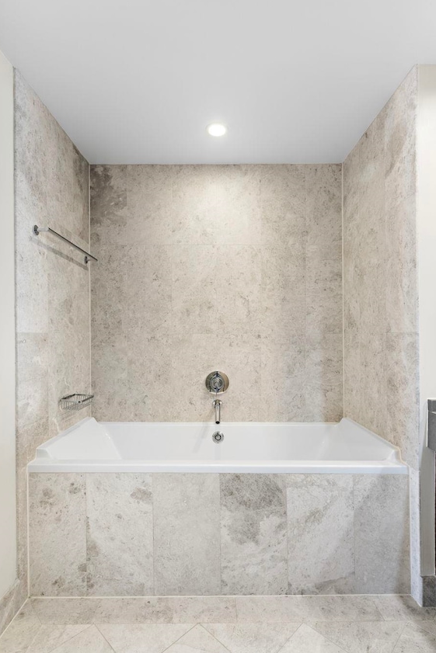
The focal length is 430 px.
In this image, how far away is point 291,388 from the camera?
2961mm

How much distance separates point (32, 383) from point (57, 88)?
142cm

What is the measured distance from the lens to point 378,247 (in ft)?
7.54

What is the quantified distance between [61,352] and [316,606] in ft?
5.97

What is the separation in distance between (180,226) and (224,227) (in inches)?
12.0

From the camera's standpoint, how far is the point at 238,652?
1.58 meters

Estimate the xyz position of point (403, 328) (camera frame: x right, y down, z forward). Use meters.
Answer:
(0.87, 0.01, 1.99)

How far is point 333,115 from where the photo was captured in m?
2.32

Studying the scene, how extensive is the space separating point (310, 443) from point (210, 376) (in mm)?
839

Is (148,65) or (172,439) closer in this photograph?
(148,65)

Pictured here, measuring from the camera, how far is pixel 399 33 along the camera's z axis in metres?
1.69

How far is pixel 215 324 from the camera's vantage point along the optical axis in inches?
117

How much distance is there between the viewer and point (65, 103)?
7.20 ft

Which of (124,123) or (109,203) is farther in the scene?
(109,203)

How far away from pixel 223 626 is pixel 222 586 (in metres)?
0.20

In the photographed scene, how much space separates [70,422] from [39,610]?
3.24 feet

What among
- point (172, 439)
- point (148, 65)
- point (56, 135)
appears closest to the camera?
point (148, 65)

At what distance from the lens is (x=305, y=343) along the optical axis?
9.74 feet

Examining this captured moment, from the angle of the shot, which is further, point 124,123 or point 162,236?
point 162,236

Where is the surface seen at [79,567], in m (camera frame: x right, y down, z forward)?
(-0.64, 1.12, 1.94)

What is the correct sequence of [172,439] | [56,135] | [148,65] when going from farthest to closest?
[172,439]
[56,135]
[148,65]

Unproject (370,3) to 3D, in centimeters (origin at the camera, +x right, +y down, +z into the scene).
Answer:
(54, -114, 153)

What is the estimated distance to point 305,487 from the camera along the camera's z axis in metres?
1.93
